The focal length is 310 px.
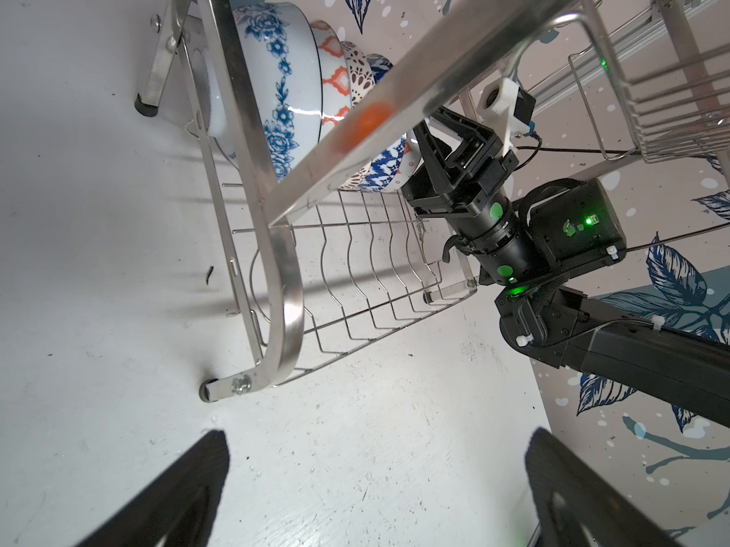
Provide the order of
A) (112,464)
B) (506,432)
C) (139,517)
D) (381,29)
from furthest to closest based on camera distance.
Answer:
(506,432) > (381,29) > (112,464) > (139,517)

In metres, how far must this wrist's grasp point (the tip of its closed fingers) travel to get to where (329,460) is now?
0.23

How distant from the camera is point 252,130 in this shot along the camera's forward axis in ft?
0.51

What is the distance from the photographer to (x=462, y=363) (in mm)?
483

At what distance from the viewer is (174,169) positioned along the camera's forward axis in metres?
0.27

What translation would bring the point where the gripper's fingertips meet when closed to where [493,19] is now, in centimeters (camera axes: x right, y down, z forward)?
(3.5, -11.8, -0.9)

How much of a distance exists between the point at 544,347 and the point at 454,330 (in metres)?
0.20

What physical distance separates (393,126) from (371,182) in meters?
0.18

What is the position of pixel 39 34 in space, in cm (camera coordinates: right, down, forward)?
(-23.7, -16.3, 22.9)

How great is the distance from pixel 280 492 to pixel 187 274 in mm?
182

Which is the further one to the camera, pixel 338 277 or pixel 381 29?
pixel 381 29

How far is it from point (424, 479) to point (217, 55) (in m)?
0.42

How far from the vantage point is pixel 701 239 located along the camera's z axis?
1.654 feet

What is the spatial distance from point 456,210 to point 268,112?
164 millimetres

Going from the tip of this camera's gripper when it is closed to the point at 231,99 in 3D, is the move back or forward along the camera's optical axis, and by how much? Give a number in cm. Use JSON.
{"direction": "forward", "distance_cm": 6.1}

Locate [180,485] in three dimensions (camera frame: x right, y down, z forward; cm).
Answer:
(-4.3, 4.7, 7.5)

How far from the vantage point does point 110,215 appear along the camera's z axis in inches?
9.02

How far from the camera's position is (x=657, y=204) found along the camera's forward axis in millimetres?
542

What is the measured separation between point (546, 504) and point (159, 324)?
25.0cm

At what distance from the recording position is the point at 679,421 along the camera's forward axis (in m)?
0.54

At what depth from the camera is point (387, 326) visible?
15.41 inches

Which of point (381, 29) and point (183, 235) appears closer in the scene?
point (183, 235)

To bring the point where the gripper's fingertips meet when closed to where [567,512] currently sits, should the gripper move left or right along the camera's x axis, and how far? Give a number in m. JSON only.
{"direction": "right", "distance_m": 0.049}

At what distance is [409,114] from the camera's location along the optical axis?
0.11 meters

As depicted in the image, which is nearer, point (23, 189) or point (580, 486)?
point (580, 486)

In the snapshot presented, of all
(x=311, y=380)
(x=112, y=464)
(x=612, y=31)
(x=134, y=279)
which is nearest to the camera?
(x=112, y=464)

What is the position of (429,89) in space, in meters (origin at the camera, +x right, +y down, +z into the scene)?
(0.022, -0.058, 0.101)
